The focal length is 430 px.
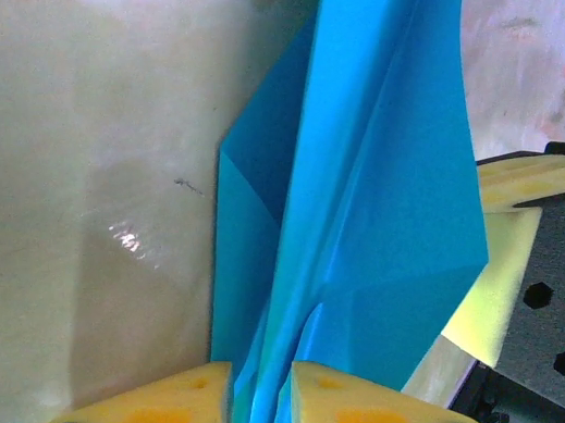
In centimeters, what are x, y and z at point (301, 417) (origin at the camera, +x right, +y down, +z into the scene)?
(0.3, 3.5, 7.3)

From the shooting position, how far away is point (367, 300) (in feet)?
0.312

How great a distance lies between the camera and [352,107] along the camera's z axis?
0.084m

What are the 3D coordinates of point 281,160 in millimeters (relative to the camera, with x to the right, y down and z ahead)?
(0, -10, 85)

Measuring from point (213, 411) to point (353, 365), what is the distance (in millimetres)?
41

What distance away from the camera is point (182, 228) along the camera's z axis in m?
0.077

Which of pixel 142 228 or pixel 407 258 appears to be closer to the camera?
pixel 142 228

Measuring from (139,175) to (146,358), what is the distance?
3.4cm

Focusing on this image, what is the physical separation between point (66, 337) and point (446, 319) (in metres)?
0.073

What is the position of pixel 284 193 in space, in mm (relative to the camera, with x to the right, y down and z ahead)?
(0, -4, 87)

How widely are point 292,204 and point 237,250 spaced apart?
0.58 inches

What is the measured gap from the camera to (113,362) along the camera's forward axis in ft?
0.234

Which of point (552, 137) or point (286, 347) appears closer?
point (286, 347)

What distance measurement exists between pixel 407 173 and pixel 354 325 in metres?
0.036

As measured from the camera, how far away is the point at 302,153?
7.7 cm

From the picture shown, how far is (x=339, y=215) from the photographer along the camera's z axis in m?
0.095

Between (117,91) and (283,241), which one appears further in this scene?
(283,241)

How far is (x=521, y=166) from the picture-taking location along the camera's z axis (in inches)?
4.97

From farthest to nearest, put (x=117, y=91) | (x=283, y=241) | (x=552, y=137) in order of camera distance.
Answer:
(x=552, y=137) → (x=283, y=241) → (x=117, y=91)

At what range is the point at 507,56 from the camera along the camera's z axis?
0.717 feet

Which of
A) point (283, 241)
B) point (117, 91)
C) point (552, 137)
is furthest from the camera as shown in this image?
point (552, 137)

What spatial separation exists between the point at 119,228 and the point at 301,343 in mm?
50

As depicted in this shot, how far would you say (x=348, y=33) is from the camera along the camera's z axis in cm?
7.6
